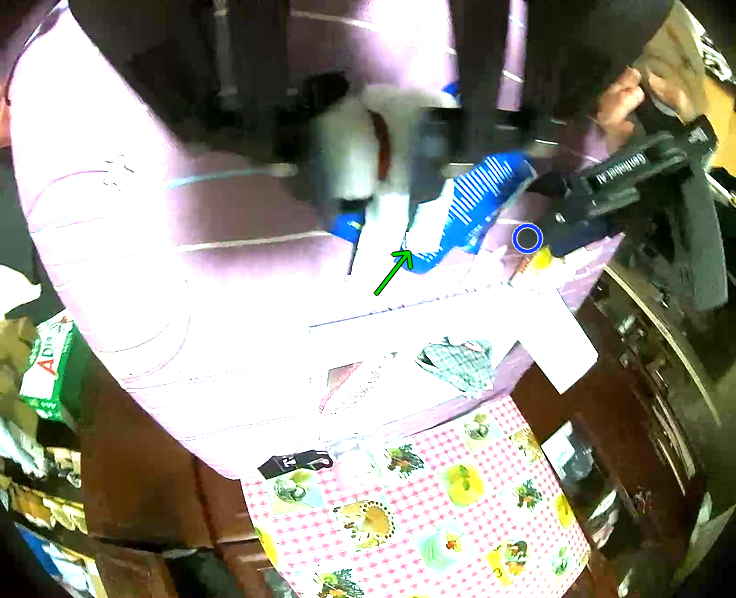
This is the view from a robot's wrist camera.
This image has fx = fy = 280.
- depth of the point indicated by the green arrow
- 19.9 cm
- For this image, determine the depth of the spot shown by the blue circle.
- 16.9 cm
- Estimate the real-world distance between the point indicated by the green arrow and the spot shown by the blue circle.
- 8.5 cm
